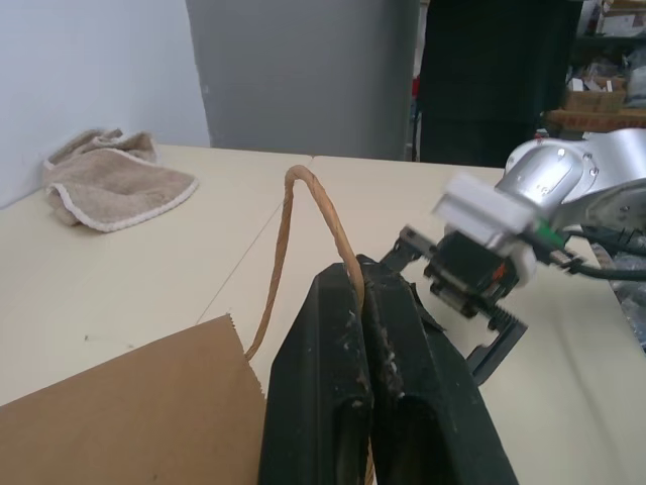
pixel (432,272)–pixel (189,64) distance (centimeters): 98.2
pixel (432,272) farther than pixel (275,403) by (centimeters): 19.3
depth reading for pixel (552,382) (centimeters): 31.5
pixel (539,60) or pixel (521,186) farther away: pixel (539,60)
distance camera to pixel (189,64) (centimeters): 101.0
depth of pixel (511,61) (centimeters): 89.6
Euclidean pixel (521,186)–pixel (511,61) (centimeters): 80.6
